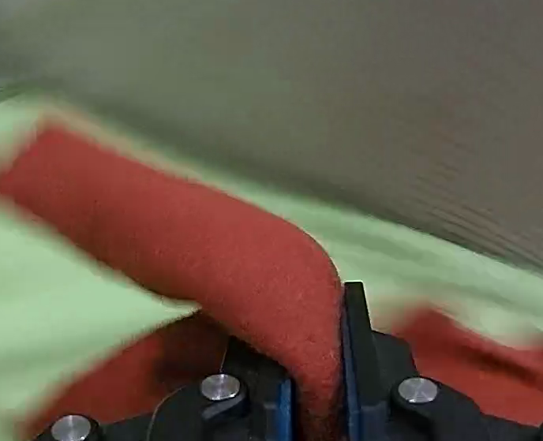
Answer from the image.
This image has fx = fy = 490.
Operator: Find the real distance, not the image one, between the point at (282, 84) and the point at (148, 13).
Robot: 13.4 centimetres
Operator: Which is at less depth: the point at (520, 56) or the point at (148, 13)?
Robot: the point at (520, 56)
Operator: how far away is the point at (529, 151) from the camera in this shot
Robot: 38.4 centimetres
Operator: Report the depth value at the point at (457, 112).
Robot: 37.9 centimetres
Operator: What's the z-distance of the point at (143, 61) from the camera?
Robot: 41.1 centimetres
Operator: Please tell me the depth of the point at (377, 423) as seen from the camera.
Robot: 7.3 centimetres
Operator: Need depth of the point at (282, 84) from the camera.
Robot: 40.1 centimetres
